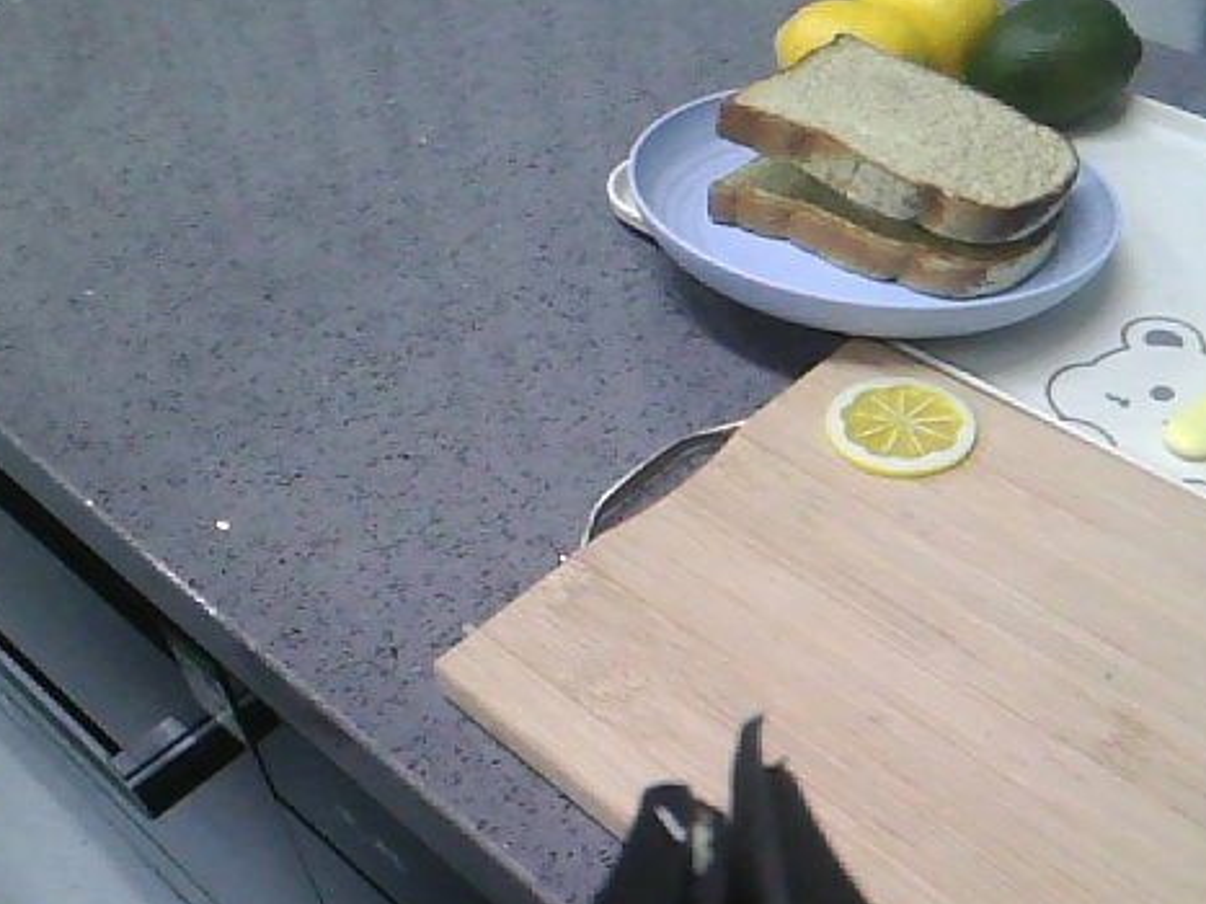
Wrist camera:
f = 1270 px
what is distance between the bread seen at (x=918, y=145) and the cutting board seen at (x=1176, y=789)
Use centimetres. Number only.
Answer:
29.9
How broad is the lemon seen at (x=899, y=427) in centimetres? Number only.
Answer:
5.9
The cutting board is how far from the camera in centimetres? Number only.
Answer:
38.1
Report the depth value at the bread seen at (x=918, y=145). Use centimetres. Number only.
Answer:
54.9
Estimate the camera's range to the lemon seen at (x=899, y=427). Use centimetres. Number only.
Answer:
49.3
